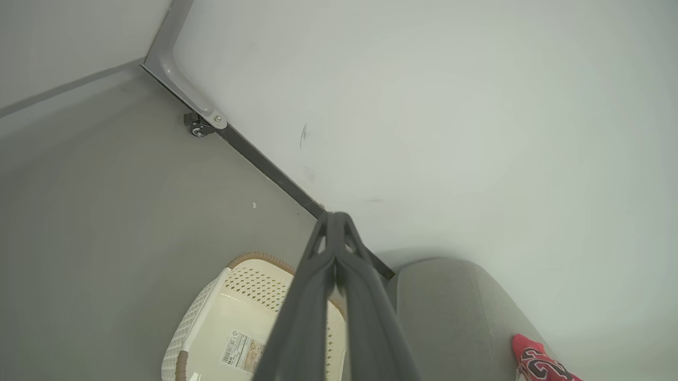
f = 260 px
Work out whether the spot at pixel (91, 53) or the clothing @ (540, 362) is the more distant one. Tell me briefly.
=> The clothing @ (540, 362), it's more distant.
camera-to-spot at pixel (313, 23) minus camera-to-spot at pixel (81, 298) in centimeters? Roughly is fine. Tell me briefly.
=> That's about 13 centimeters.
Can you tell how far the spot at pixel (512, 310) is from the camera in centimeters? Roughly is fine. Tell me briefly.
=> About 63 centimeters from the camera.
